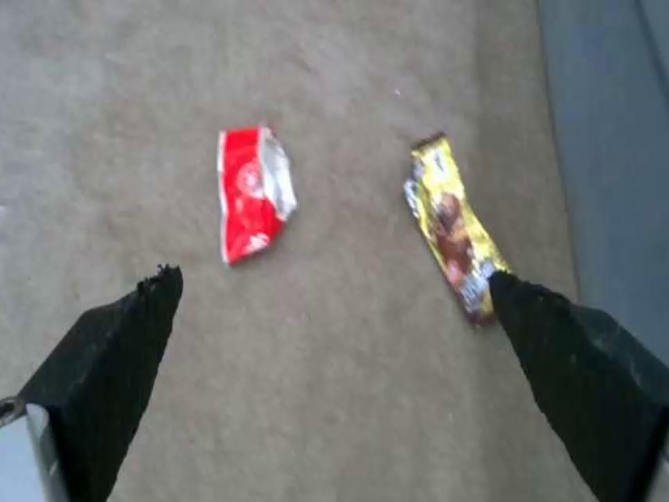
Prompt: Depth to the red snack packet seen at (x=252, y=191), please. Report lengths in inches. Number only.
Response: 18.9

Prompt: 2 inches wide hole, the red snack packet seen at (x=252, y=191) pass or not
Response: No

